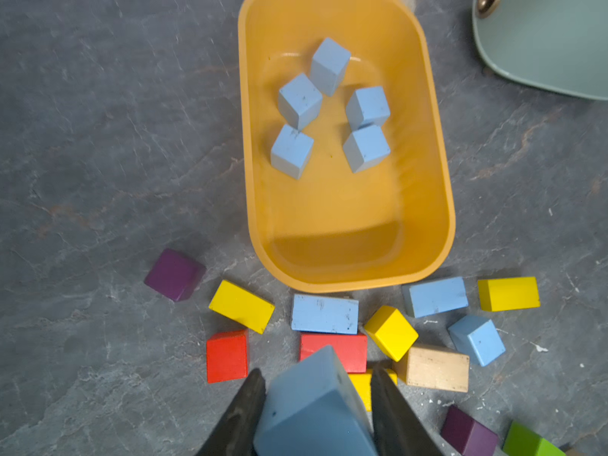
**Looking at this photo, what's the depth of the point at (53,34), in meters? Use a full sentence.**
From where the picture was taken, the point at (53,34) is about 0.250 meters away.

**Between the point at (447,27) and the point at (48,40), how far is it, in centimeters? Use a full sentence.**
The segment joining the point at (48,40) and the point at (447,27) has a length of 43.0 centimeters.

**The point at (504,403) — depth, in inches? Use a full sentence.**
From the lens, the point at (504,403) is about 9.8 inches away.

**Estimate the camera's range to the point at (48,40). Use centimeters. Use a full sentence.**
The point at (48,40) appears at a camera distance of 24.8 centimeters.

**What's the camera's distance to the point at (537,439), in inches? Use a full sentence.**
In this image, the depth of the point at (537,439) is roughly 8.6 inches.

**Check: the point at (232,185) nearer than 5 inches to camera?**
no

